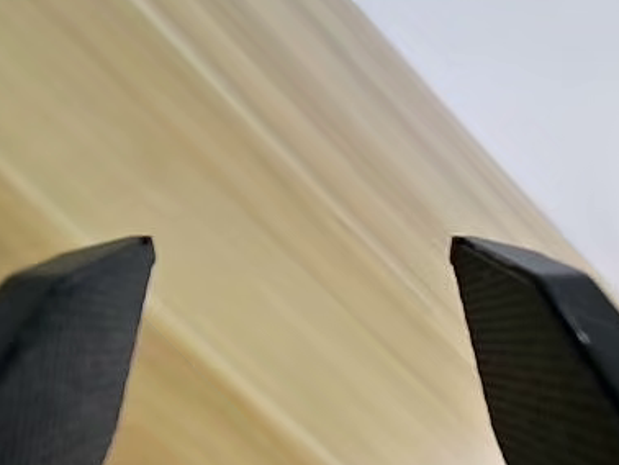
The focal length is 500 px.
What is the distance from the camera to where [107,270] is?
7.8cm

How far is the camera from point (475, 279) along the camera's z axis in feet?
0.305

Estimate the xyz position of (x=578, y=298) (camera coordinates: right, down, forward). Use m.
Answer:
(0.035, 0.009, 0.071)

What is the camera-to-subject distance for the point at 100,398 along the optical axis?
0.076m

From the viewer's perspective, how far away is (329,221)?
0.254 meters

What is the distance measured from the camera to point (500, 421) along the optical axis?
0.083 m

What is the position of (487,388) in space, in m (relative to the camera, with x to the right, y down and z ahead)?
(0.029, 0.026, 0.088)

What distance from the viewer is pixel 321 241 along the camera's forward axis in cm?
24.2

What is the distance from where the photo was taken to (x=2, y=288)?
0.064 m

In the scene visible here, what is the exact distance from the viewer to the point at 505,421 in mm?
82

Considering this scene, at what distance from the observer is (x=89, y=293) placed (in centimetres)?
7.1
